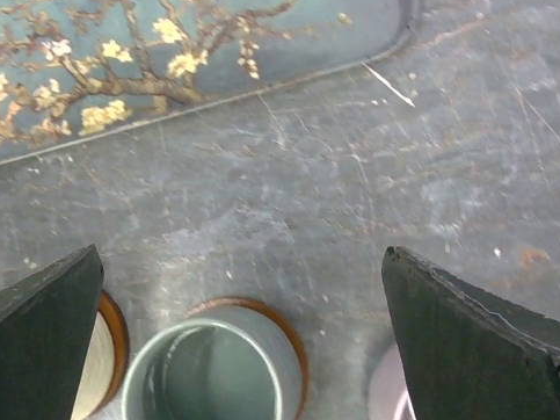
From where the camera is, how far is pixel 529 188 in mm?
363

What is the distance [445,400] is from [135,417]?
0.22m

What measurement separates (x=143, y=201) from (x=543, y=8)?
0.34 metres

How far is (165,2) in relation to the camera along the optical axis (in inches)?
16.04

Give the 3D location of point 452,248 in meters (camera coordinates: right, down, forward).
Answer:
(0.121, 0.027, 0.362)

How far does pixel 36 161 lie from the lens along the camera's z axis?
0.41 m

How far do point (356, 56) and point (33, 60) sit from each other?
0.894 ft

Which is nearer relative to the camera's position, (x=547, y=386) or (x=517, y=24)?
(x=547, y=386)

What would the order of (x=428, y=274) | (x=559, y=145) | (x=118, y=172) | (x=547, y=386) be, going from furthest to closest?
(x=118, y=172), (x=559, y=145), (x=428, y=274), (x=547, y=386)

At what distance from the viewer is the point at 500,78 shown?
0.38 m

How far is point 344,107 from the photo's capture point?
1.264ft

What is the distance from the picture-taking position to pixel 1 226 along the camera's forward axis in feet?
1.31

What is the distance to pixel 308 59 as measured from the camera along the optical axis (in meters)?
0.39

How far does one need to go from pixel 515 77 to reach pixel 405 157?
0.10 metres

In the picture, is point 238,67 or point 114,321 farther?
point 238,67

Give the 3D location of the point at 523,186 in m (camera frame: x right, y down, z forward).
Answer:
(0.170, -0.017, 0.363)

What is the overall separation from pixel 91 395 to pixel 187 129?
20.7cm

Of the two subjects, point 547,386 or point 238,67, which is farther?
point 238,67

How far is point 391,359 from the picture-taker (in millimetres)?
325

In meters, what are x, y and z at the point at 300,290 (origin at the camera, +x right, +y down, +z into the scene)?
(0.014, 0.058, 0.368)

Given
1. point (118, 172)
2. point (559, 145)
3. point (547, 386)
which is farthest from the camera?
point (118, 172)

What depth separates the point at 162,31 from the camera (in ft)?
1.32

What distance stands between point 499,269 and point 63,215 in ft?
1.09
